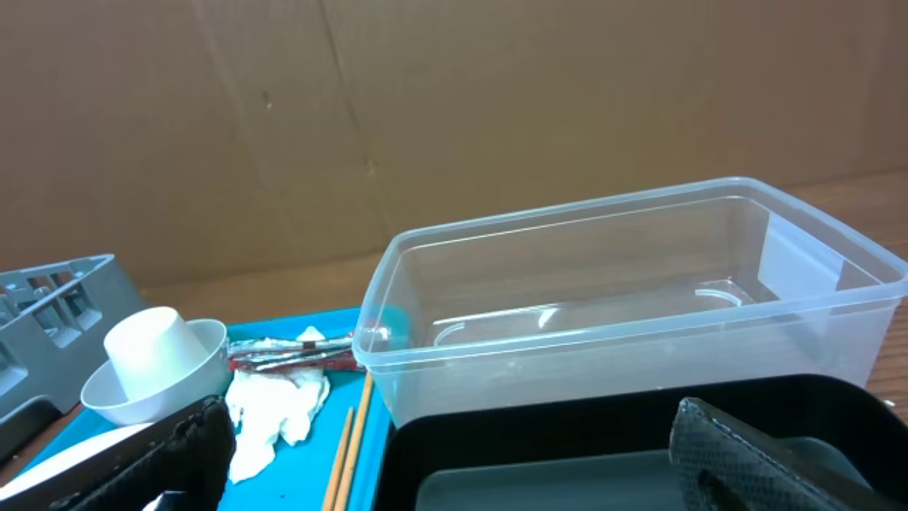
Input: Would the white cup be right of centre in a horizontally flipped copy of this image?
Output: yes
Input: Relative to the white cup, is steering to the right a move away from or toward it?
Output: away from
